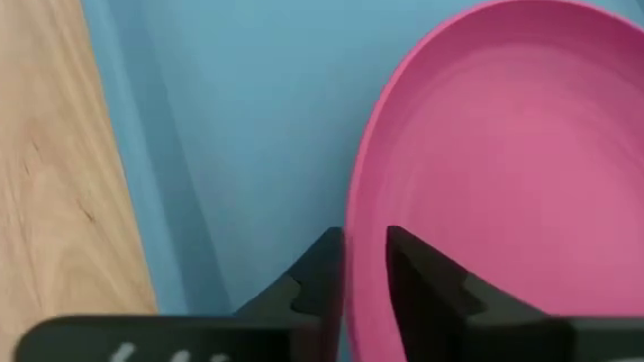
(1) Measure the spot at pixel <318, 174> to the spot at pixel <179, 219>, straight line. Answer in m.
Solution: About 0.063 m apart.
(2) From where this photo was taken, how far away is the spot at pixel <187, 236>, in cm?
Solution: It's roughly 14.2 cm from the lens.
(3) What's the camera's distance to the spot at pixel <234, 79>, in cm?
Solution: I'd estimate 17.3 cm.
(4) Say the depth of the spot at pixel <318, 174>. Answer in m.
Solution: Roughly 0.170 m.
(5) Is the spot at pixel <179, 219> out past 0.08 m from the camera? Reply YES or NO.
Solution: YES.
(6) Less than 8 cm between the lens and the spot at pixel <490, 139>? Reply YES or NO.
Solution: NO.
